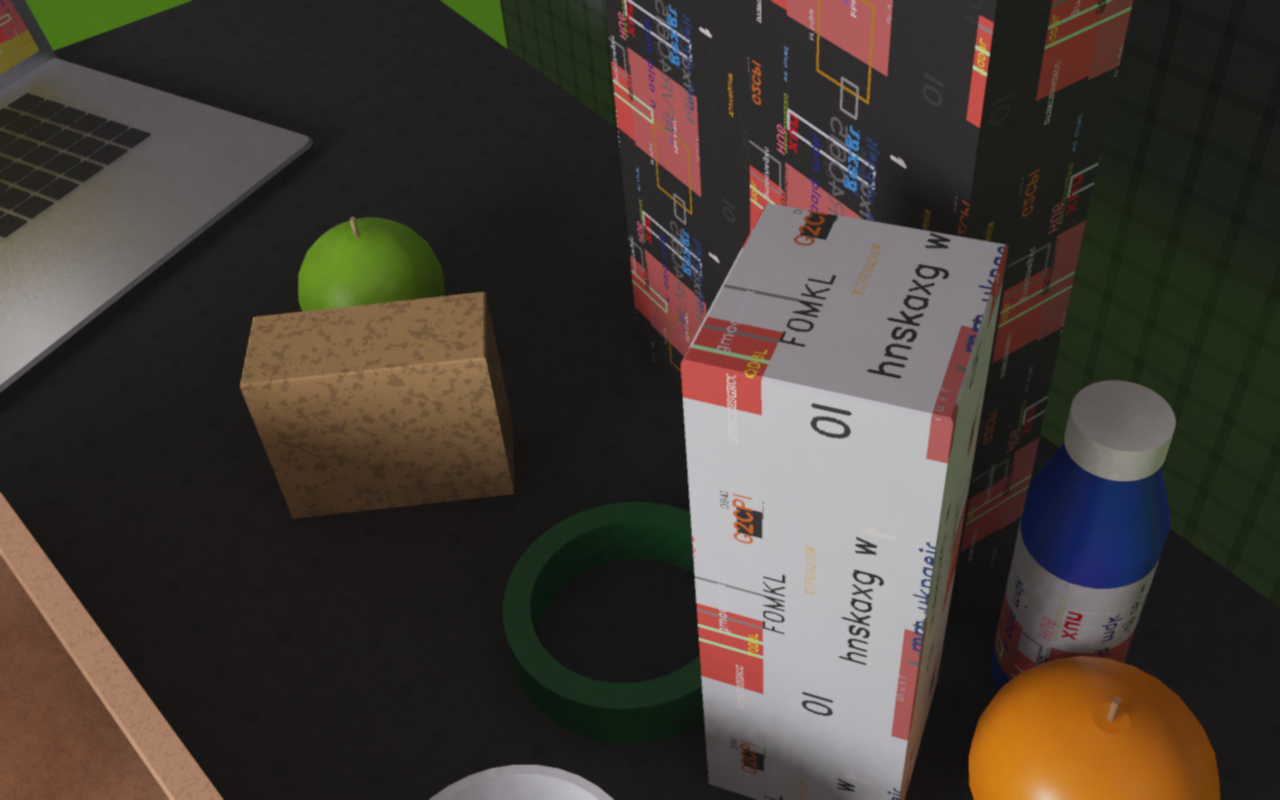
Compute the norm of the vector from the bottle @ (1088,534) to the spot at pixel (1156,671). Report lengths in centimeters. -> roughly 11.7 centimetres
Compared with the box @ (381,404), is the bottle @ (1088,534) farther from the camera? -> no
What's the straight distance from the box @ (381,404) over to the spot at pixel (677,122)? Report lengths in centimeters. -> roughly 16.4 centimetres
